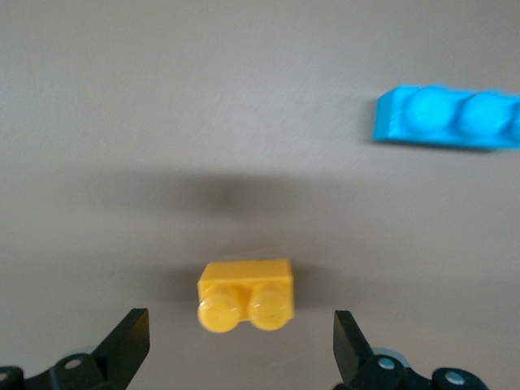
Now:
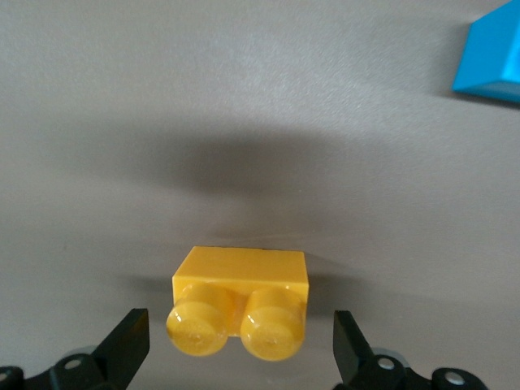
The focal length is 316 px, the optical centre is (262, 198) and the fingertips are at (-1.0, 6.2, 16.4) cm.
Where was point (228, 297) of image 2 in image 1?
[238, 291]
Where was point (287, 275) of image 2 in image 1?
[277, 273]
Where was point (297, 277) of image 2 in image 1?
[285, 273]
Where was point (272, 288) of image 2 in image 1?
[267, 282]
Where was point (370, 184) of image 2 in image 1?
[328, 206]
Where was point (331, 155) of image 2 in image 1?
[299, 189]
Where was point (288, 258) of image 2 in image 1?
[278, 264]
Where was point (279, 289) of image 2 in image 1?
[272, 282]
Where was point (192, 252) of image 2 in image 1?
[208, 265]
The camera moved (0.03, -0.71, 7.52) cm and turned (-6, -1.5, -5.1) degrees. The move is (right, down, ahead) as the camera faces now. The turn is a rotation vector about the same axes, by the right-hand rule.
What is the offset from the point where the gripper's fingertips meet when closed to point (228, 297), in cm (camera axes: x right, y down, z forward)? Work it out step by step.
In image 1: (238, 291)
Lens distortion: small
Corrected for the turn = (238, 291) rotated by (6, 1.5, 5.1) degrees = (240, 254)
Parallax in y = 254 - 297 = -43 px
Pixels from centre = 254 - 198 = 56 px
Depth = (focal length * move down - pixels from centre * move ahead) / parallax = (316 * (-0.71) - 56 * 7.52) / (-43) = (-224.36 - 421.12) / (-43) = -645.48 / (-43) = 15.0 cm
Right of the camera = (x - centre x) * depth / focal length = (228 - 262) * 15.0 / 316 = -1.6 cm
Down from the camera = (y - centre y) * depth / focal length = (297 - 198) * 15.0 / 316 = 4.7 cm
Offset = (right, down, depth) - fingertips = (-1.6, 4.7, 15.0) - (-1.0, 6.2, 16.4) = (-0.6, -1.5, -1.4) cm
Would the fingertips close on that exact spot? maybe
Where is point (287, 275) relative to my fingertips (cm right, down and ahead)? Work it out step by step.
In image 1: (277, 273)
Lens distortion: small
Corrected for the turn = (277, 273) rotated by (6, 1.5, 5.1) degrees = (280, 240)
Parallax in y = 240 - 275 = -35 px
Pixels from centre = 240 - 198 = 42 px
Depth = (focal length * move down - pixels from centre * move ahead) / parallax = (316 * (-0.71) - 42 * 7.52) / (-35) = (-224.36 - 315.84) / (-35) = -540.2 / (-35) = 15.4 cm
Right of the camera = (x - centre x) * depth / focal length = (287 - 262) * 15.4 / 316 = 1.2 cm
Down from the camera = (y - centre y) * depth / focal length = (275 - 198) * 15.4 / 316 = 3.8 cm
Offset = (right, down, depth) - fingertips = (1.2, 3.8, 15.4) - (-1.0, 6.2, 16.4) = (2.2, -2.4, -1.0) cm
Would the fingertips close on that exact spot? no
